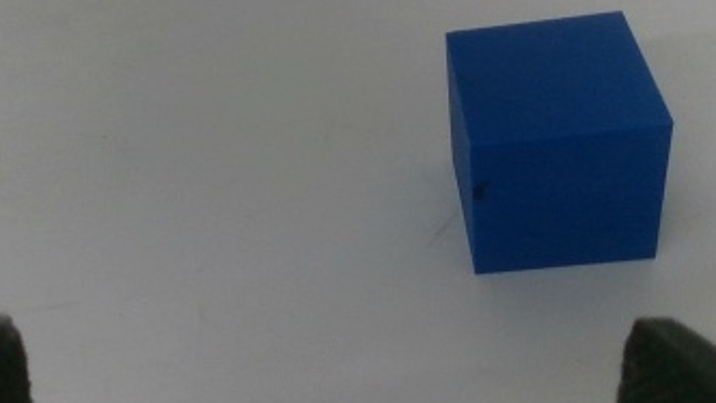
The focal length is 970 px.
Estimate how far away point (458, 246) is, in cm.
28.9
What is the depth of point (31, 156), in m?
0.353
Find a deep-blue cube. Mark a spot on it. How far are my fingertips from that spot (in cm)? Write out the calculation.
Where the fingertips would meet: at (328, 381), depth ≈ 11.9 cm
Deep-blue cube: at (559, 108), depth ≈ 25.2 cm
Ahead = object depth - fingertip depth = 25.2 - 11.9 = 13.3 cm
Right of the fingertips ≈ 6.7 cm
Down from the fingertips ≈ -3.5 cm
Straight-line distance = √(ahead² + right² + down²) = √(13.3² + 6.7² + (-3.5)²) = 15.3 cm
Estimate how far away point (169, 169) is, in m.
0.335
